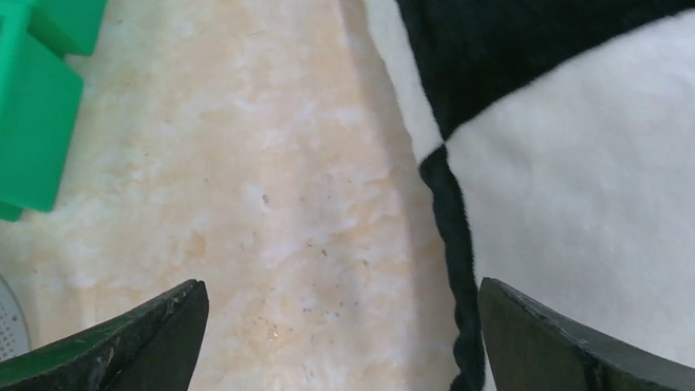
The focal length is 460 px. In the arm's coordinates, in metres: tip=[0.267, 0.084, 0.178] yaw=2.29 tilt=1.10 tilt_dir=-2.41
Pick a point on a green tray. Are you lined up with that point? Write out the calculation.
Green tray: at (16, 136)
Spot straight below the gripper: (350, 310)
Error right in the image ≈ -0.200 m
Error up in the image ≈ 0.098 m
Image right, in the arm's axes = (cos(yaw), sin(yaw)) = (cos(2.29), sin(2.29)) = (-0.659, 0.752)
Image up, in the arm's axes = (-sin(yaw), cos(yaw)) = (-0.752, -0.659)
Move = error right * image right + error up * image up = -0.200 * (-0.659, 0.752) + 0.098 * (-0.752, -0.659) = (0.058, -0.215) m
Goal = tip + move = (0.267, 0.084) + (0.058, -0.215) = (0.325, -0.131) m
Length of the move = sqrt(0.058^2 + (-0.215)^2) = 0.223 m
Lined up (within 0.02 m)? 0.223 >= 0.02, so no
